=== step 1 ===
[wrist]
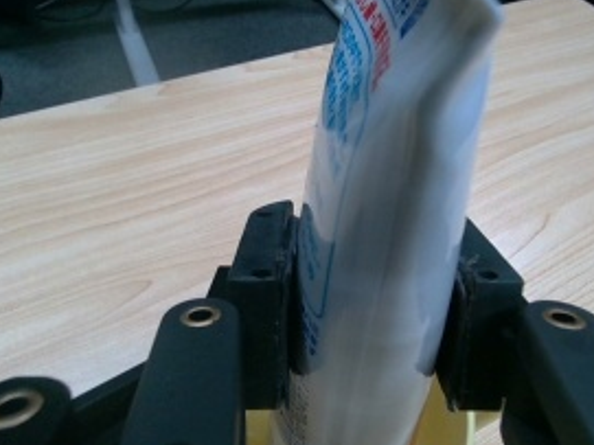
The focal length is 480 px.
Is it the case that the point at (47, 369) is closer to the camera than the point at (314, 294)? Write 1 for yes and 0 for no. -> 0
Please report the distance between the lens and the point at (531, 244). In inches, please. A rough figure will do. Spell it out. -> twelve inches
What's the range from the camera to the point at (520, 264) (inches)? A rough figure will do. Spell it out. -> eleven inches
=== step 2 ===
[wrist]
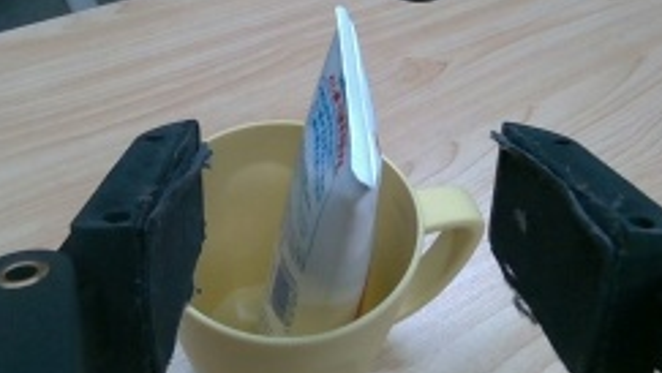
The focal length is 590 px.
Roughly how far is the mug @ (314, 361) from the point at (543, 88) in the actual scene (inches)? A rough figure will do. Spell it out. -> eleven inches
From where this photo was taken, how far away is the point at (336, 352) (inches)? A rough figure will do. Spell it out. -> seven inches
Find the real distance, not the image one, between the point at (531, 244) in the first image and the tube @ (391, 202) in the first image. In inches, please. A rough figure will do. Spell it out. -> eleven inches
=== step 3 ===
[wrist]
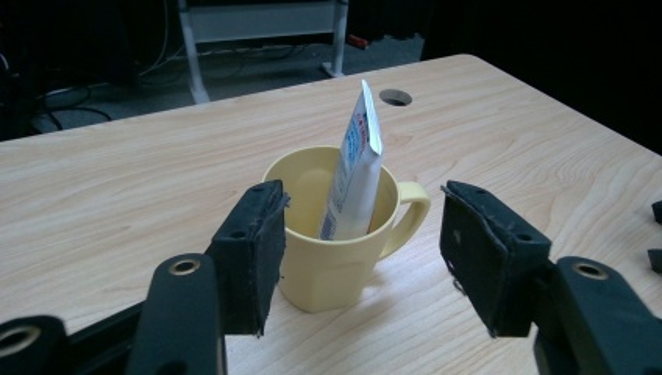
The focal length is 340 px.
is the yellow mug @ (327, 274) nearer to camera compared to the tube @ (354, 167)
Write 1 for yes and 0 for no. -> 0
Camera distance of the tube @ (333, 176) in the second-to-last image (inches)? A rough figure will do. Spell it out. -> six inches
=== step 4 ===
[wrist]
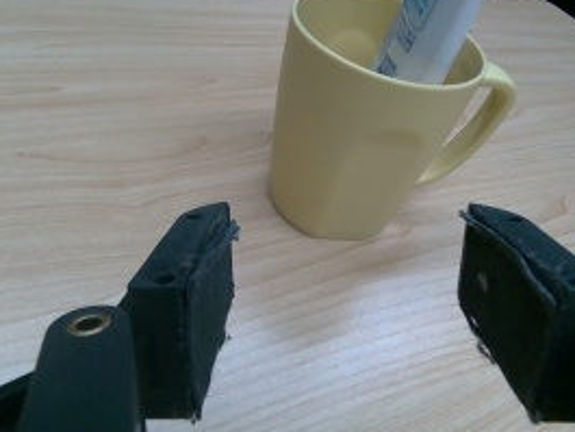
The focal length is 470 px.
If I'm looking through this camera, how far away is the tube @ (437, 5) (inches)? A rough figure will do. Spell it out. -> seven inches
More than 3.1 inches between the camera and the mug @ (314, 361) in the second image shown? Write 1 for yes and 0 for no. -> 1
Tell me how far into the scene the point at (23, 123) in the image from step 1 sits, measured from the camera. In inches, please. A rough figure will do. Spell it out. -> thirteen inches
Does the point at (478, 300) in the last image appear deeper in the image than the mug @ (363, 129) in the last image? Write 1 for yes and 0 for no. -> 0
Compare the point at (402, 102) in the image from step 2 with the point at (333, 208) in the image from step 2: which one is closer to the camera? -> the point at (333, 208) in the image from step 2
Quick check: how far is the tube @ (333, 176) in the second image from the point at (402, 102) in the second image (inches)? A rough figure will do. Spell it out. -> ten inches
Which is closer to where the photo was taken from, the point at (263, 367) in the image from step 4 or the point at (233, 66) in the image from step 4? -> the point at (263, 367) in the image from step 4
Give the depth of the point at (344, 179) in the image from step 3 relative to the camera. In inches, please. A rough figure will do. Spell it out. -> seven inches
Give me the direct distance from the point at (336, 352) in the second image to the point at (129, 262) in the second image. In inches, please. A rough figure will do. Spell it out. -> four inches
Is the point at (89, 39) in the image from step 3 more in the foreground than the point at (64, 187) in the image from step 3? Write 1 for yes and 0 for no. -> 0
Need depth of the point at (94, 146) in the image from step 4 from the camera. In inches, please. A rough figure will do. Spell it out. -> ten inches
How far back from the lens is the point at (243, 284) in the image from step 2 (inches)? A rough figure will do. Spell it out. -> eleven inches
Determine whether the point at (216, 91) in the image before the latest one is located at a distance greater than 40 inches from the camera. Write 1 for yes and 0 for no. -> 1
